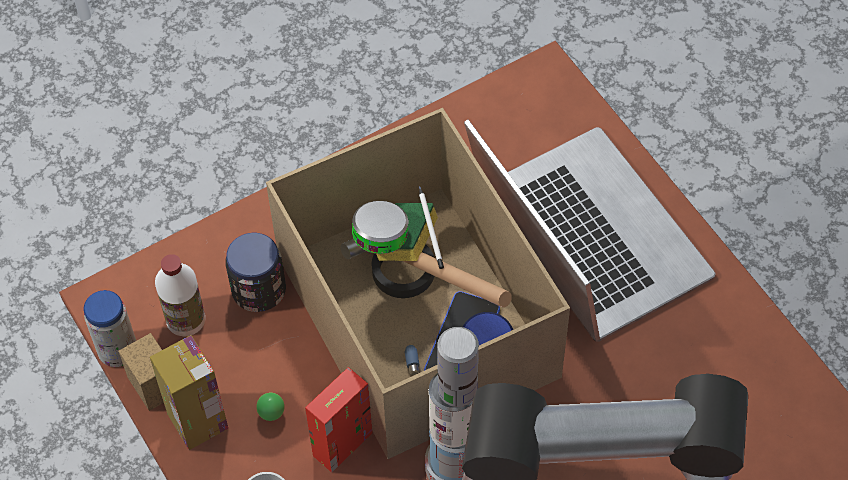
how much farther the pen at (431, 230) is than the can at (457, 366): 1.4 ft
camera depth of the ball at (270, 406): 8.6 ft
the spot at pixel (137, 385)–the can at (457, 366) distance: 2.1 ft
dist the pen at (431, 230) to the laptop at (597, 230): 1.0 ft
